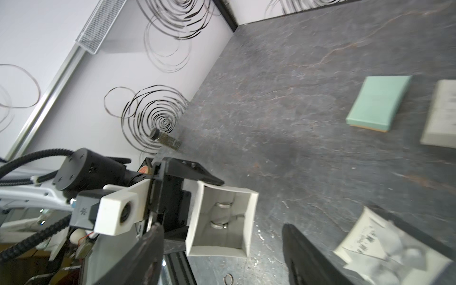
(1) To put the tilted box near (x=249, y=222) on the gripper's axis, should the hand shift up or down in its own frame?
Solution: For pointing at the tilted box near (x=249, y=222), the required vertical shift in the gripper's own frame is down.
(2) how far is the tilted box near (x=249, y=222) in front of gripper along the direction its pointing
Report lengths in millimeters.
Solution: Looks like 68 millimeters.
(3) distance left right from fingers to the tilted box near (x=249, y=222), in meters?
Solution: Roughly 0.029 meters right for the tilted box near (x=249, y=222).
